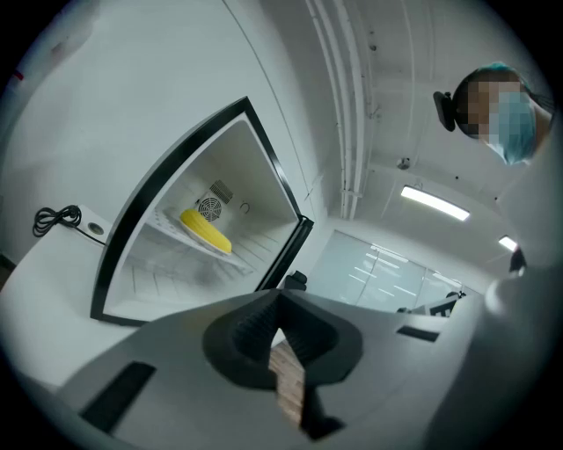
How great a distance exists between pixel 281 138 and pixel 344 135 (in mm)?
908

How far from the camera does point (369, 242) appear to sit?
2.606m

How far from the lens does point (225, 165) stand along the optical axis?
36.3 centimetres

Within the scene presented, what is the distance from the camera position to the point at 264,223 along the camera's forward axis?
1.667 feet

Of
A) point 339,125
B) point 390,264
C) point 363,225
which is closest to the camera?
point 339,125

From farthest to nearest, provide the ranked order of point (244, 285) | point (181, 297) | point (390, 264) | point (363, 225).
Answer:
point (363, 225) > point (390, 264) > point (244, 285) > point (181, 297)

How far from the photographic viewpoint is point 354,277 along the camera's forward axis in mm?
2417

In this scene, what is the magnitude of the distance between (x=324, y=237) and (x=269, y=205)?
2.787 metres

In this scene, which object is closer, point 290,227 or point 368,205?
point 290,227

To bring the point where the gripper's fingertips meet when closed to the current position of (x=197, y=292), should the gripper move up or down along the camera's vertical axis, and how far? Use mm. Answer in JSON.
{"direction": "down", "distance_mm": 162}

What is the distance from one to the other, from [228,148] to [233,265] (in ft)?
1.262

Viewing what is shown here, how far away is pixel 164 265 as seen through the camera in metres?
0.321

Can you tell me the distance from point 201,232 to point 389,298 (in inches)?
127.28

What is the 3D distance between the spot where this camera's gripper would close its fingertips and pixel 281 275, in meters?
0.336

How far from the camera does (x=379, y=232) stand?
2604mm

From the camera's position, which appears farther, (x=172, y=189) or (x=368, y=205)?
(x=368, y=205)

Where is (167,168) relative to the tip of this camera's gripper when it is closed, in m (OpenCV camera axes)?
(-0.155, -0.128, 0.023)

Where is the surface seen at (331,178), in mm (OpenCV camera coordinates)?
(981, -911, 2388)

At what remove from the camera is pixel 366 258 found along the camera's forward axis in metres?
2.495

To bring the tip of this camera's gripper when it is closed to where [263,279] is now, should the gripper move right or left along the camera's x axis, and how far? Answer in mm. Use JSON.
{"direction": "left", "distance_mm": 64}

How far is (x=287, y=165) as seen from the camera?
1.348m

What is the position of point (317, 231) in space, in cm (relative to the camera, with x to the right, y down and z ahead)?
(82.0, 13.1, 289.6)

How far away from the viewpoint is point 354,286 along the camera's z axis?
2.334 metres

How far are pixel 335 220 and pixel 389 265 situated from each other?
5.226 feet

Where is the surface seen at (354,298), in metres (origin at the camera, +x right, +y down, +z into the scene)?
(1.465, 1.451, 2.244)

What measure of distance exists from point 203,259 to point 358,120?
6.250ft

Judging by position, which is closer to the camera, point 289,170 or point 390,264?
point 289,170
